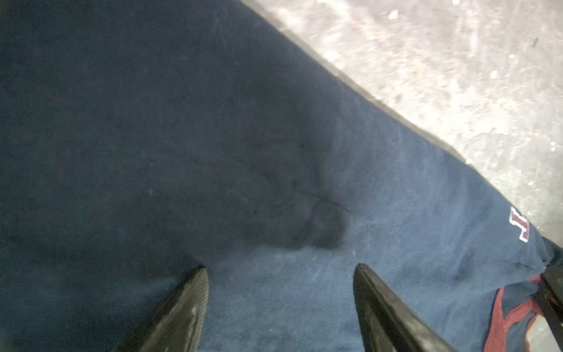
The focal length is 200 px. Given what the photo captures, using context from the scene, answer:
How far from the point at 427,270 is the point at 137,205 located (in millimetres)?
197

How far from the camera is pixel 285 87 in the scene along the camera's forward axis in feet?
0.318

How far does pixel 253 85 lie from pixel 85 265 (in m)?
0.099

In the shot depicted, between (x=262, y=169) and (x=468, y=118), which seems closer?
(x=262, y=169)

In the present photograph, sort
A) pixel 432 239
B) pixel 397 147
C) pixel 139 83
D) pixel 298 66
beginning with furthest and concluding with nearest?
1. pixel 432 239
2. pixel 397 147
3. pixel 298 66
4. pixel 139 83

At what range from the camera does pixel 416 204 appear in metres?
0.145

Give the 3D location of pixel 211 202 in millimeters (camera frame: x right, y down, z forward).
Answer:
(-33, 14, 92)

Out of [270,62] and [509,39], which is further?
[509,39]

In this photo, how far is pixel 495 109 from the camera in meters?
0.175

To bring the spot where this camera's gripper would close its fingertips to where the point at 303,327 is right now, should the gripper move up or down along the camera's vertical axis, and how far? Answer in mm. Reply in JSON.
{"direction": "down", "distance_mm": 39}

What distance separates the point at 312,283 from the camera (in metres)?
0.120

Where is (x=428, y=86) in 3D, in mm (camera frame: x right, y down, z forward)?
(104, -55, 138)

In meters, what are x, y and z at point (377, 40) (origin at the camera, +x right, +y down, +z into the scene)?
(0.057, -0.071, 0.115)

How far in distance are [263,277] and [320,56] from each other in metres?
0.114

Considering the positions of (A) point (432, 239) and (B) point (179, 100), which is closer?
(B) point (179, 100)

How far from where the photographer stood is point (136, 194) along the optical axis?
0.272 feet

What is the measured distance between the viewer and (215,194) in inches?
3.65

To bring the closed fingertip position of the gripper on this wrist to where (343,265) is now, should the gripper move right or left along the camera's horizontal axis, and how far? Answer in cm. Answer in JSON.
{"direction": "right", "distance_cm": 4.2}

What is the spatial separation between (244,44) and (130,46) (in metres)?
0.043

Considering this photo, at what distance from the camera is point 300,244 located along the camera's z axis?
0.113 metres

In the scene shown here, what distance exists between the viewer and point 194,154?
8.8 centimetres

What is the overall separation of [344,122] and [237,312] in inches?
4.44

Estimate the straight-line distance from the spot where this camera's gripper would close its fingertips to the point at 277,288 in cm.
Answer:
2.0

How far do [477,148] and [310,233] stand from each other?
175mm

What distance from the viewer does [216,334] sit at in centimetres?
10.1

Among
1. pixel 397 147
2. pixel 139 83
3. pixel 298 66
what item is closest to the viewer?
pixel 139 83

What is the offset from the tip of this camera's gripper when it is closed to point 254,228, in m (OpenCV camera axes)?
(-0.013, -0.024, 0.007)
